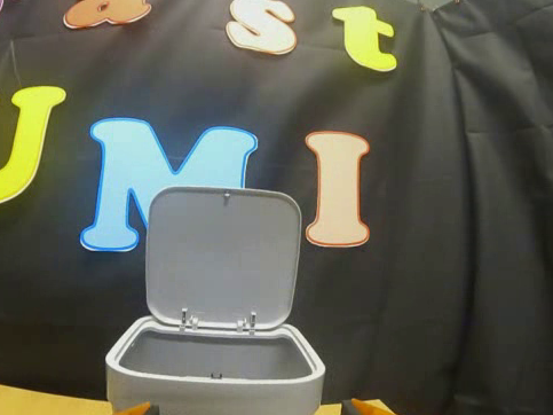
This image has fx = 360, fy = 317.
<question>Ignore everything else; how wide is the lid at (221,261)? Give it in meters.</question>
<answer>0.197 m.</answer>
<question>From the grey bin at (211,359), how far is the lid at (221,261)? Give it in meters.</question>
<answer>0.152 m.</answer>
